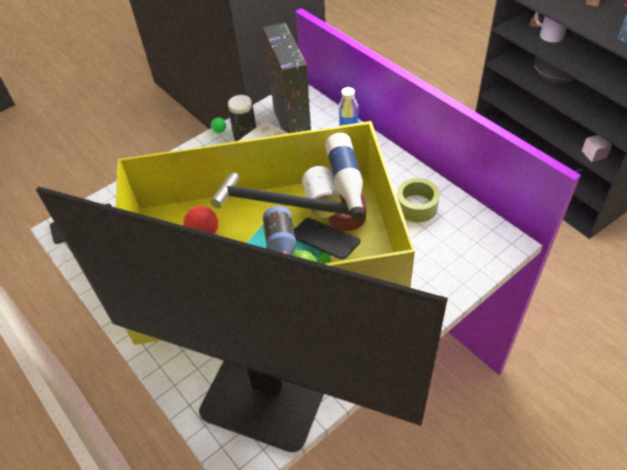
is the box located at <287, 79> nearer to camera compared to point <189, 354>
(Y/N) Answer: N
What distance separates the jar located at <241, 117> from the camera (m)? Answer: roughly 1.62 meters
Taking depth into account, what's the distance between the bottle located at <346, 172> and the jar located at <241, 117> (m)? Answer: roughly 0.40 meters
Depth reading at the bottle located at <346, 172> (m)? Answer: roughly 1.36 meters
